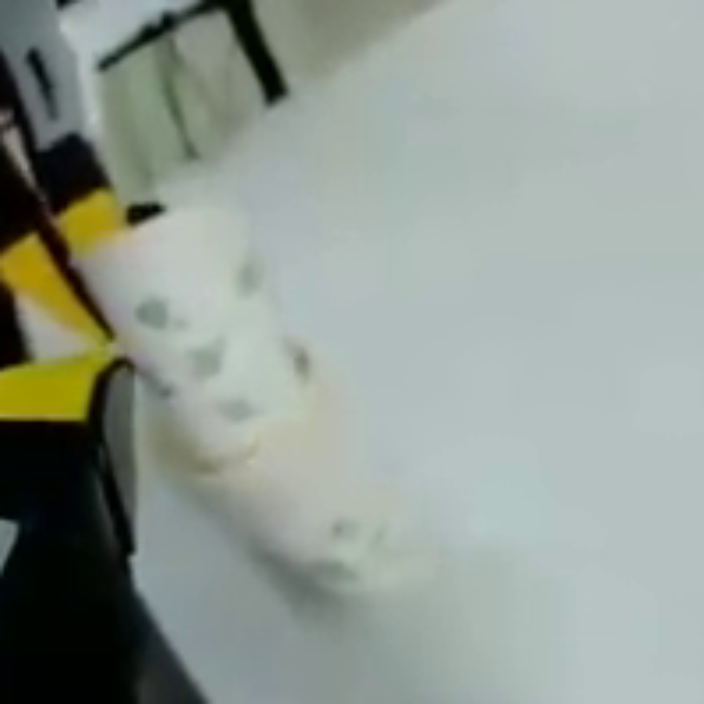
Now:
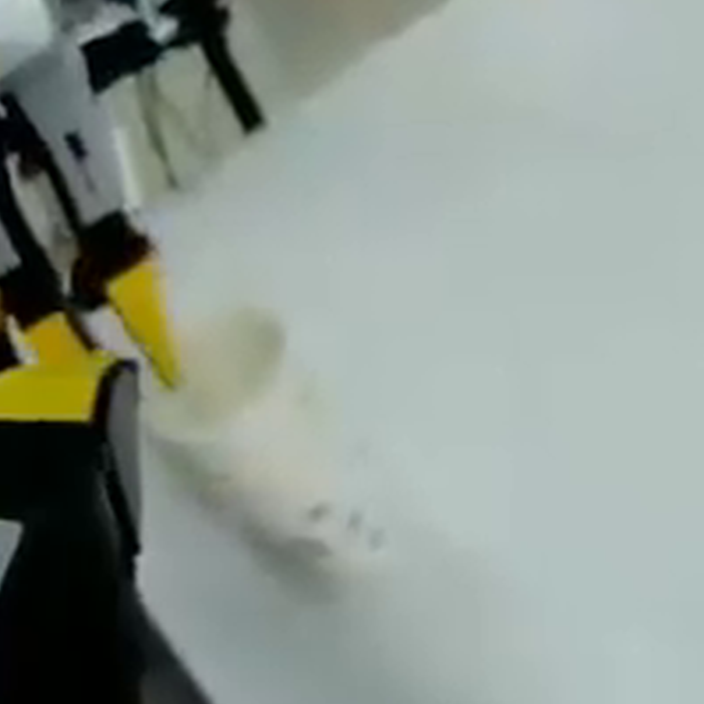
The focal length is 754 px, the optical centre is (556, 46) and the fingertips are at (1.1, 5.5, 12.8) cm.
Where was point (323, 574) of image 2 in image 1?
[327, 573]
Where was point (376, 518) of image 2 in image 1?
[383, 512]
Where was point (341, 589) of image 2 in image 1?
[345, 587]
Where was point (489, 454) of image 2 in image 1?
[504, 455]
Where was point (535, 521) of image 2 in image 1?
[549, 527]
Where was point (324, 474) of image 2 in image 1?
[330, 464]
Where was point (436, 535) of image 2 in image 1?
[444, 531]
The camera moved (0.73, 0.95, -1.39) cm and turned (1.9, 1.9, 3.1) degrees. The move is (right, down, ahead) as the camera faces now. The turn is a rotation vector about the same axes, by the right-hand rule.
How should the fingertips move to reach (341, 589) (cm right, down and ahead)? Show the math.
Match in image 1: (345, 587)
Lens distortion: too large to triangulate
Depth ≈ 25.1 cm
Right of the camera ≈ -9.2 cm
Down from the camera ≈ 23.2 cm
Offset = (right, down, depth) - fingertips = (-9.2, 23.2, 25.1) - (1.1, 5.5, 12.8) = (-10.3, 17.7, 12.3) cm
Between the fingers? no
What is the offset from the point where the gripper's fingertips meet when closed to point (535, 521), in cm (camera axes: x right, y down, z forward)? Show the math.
Match in image 1: (549, 527)
Lens distortion: too large to triangulate
Depth ≈ 26.7 cm
Right of the camera ≈ -0.9 cm
Down from the camera ≈ 19.6 cm
Offset = (right, down, depth) - fingertips = (-0.9, 19.6, 26.7) - (1.1, 5.5, 12.8) = (-2.0, 14.1, 13.9) cm
Between the fingers? no
